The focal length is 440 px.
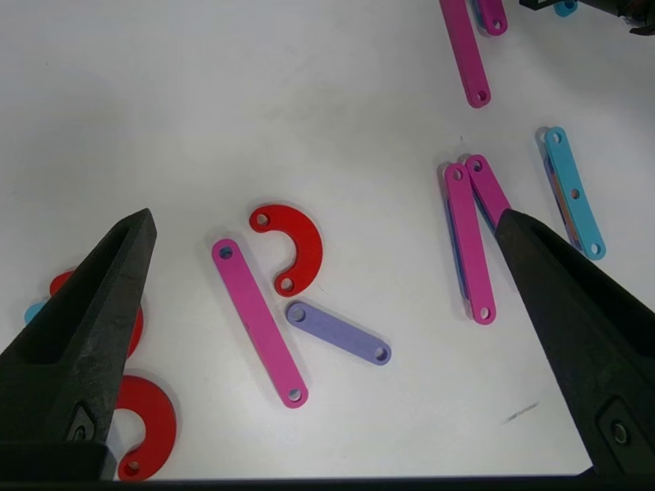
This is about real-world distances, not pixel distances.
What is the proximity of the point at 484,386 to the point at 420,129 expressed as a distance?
0.215 meters

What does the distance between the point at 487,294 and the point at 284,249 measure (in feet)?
0.544

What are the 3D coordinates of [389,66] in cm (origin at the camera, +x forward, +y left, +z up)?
(35.7, -5.0, 14.4)

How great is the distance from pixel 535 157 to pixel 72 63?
0.373 m

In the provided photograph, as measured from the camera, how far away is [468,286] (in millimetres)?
357

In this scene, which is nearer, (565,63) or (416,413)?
(416,413)

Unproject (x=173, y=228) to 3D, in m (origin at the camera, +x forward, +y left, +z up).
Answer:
(0.304, 0.109, 0.012)

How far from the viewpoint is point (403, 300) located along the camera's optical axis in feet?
1.152

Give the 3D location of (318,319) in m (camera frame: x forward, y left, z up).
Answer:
(0.326, 0.007, -0.055)

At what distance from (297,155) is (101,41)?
0.161 meters

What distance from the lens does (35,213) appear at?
0.280 m

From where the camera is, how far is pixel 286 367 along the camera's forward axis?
31.3cm

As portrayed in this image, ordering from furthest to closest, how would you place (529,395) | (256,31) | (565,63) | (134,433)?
(565,63) → (529,395) → (256,31) → (134,433)

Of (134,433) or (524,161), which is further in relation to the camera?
(524,161)

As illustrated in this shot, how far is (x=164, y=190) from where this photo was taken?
303 millimetres

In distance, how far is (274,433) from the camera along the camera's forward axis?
31.8cm

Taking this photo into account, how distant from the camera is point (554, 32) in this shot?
1.324 feet

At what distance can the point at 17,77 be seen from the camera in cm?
28.1

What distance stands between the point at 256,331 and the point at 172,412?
0.079 meters

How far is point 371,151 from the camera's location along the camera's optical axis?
34.9 centimetres

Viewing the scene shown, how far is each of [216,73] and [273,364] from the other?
21.6 centimetres

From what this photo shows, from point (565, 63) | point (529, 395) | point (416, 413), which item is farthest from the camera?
point (565, 63)

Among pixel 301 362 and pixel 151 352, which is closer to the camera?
pixel 151 352
